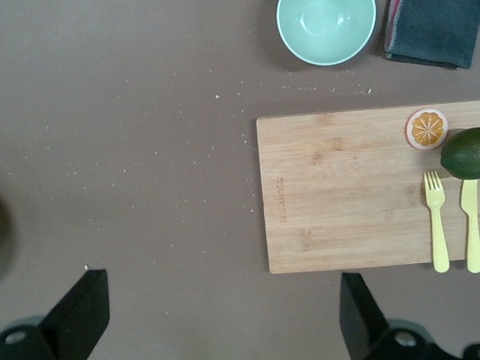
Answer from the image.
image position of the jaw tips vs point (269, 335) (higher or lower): higher
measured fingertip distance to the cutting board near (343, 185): 42 cm
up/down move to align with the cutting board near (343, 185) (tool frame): down by 5 cm
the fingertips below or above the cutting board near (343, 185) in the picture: below
